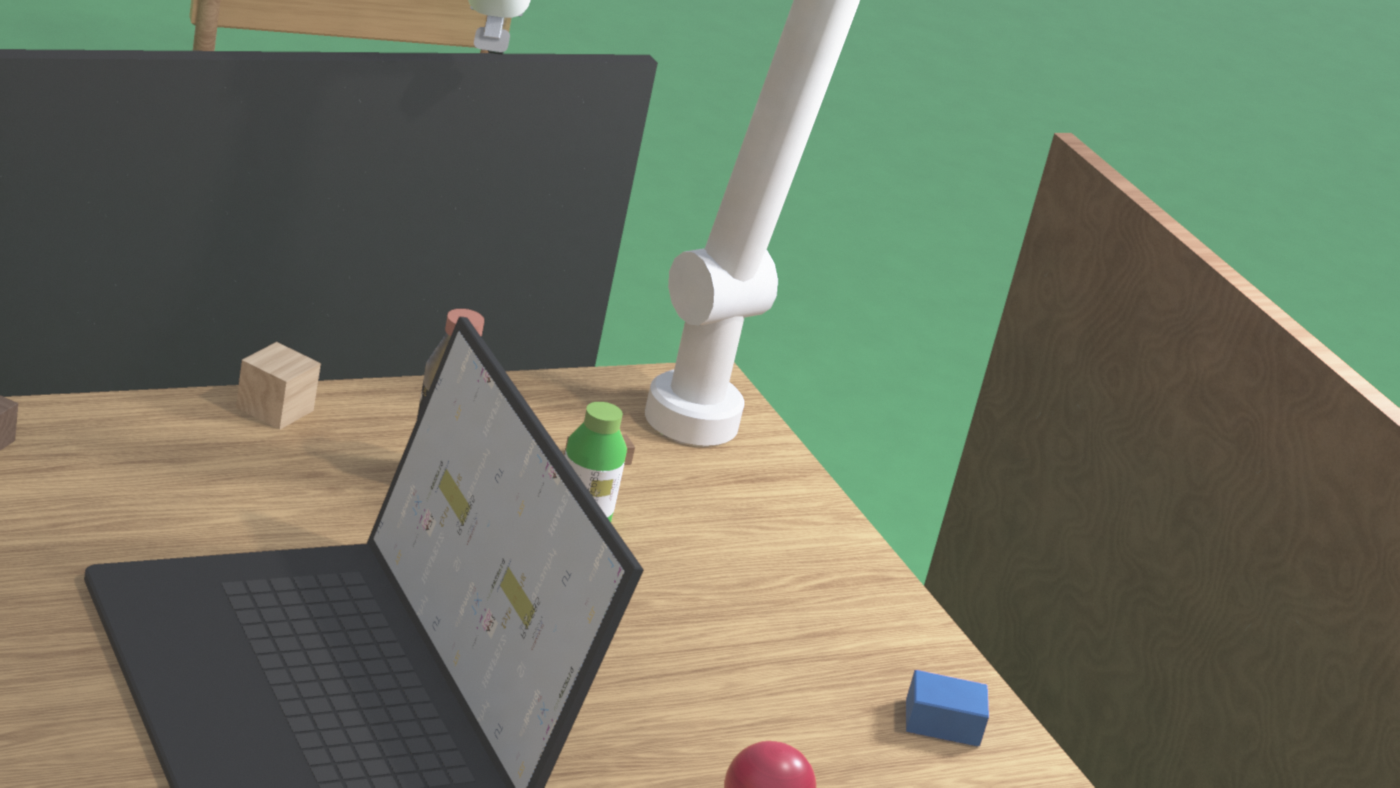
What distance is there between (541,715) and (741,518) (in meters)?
0.472

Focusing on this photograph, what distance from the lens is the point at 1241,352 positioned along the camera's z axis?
234.2 centimetres

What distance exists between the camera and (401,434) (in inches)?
90.39

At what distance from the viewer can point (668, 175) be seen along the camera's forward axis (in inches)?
179.53

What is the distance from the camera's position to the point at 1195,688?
242.4 cm

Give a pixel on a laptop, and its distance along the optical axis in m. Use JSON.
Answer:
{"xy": [389, 619], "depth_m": 2.032}

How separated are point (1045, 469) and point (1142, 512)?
15.9 cm

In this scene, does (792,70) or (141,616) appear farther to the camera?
(792,70)

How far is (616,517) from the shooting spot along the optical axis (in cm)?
224.8

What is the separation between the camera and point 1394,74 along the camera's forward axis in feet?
18.983

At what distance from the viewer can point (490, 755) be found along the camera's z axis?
6.256 ft

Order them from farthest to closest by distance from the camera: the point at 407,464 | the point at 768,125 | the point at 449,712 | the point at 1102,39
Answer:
the point at 1102,39, the point at 768,125, the point at 407,464, the point at 449,712

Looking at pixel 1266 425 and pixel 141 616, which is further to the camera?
pixel 1266 425

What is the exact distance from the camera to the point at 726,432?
2382 mm

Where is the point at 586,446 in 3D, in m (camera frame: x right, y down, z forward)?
(-0.093, 0.043, 2.181)

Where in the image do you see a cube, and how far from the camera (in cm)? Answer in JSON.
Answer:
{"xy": [277, 385], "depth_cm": 224.7}

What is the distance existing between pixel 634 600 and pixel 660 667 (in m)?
0.090

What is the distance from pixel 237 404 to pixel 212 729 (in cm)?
46.7

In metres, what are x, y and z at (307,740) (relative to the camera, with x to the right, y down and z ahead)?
(-0.278, 0.246, 1.881)
